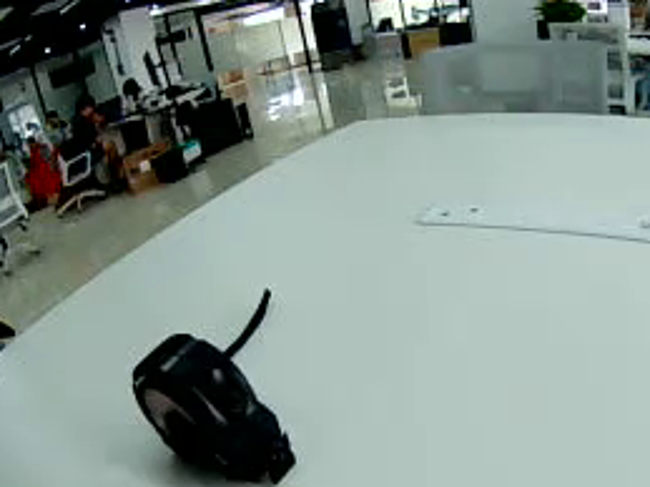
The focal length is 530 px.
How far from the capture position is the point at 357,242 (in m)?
0.608

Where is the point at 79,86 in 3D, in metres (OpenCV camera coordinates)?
(-3.106, -2.110, 6.053)

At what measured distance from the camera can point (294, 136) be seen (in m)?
4.913

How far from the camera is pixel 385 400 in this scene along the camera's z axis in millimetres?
349

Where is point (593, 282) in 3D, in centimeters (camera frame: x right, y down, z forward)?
(23.2, 2.6, 42.1)

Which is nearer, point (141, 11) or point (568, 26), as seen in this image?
point (568, 26)

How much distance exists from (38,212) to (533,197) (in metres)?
5.561

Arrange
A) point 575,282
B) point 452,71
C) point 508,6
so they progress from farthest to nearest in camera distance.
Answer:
point 508,6
point 452,71
point 575,282

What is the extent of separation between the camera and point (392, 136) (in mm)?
1065

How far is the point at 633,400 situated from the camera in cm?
28.6

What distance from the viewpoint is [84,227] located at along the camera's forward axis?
4.269 m

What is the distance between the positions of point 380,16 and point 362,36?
32.4 cm

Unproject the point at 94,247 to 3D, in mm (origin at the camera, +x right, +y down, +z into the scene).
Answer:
(-1666, -41, 3603)

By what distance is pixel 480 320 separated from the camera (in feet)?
1.345

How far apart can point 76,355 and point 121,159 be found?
15.318 feet

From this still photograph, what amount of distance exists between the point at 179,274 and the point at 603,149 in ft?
2.173

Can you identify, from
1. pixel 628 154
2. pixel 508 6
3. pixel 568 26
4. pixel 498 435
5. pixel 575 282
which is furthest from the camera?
pixel 508 6

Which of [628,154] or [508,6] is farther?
[508,6]

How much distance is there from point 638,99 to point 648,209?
2.793 m

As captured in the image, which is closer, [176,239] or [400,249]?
[400,249]

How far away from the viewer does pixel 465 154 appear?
0.855m

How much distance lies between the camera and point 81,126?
5.083m

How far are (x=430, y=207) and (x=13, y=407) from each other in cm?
54.1
